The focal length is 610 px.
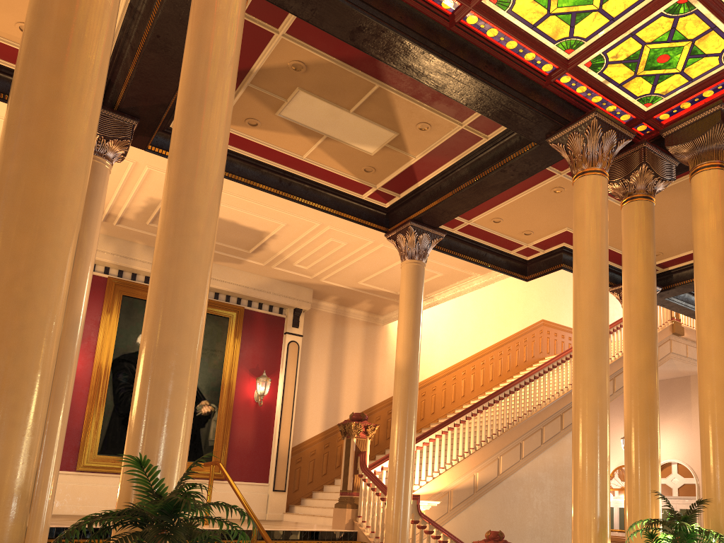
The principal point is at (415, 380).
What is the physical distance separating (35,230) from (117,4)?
4.14 ft

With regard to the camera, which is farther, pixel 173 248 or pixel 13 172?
pixel 173 248

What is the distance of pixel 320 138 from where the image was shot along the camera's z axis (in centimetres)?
741

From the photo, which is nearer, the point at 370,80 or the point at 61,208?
the point at 61,208

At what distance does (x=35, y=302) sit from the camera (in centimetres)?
248

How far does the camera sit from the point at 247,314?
12.5 m

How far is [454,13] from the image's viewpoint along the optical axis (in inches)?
212

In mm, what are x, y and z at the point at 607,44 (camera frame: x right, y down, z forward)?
(1762, -3082, 5625)

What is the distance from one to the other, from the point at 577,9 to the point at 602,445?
3861mm

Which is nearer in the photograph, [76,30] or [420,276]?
[76,30]

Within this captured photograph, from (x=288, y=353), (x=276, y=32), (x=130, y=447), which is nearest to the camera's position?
(x=130, y=447)

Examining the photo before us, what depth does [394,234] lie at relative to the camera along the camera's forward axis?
9.03 m

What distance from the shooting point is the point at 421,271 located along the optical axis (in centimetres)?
890

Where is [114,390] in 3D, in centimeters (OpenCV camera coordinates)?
(-522, 17, 1083)

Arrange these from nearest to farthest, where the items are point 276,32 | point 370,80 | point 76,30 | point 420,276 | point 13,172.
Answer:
point 13,172 → point 76,30 → point 276,32 → point 370,80 → point 420,276

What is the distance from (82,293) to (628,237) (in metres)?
5.80

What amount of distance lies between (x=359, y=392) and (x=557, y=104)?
343 inches

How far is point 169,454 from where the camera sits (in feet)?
11.5

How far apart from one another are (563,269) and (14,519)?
30.2 ft

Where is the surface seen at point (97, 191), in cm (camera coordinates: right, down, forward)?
(-332, -200, 648)

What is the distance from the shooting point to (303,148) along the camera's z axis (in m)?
7.63

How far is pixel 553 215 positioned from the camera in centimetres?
905

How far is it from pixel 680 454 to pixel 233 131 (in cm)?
1409
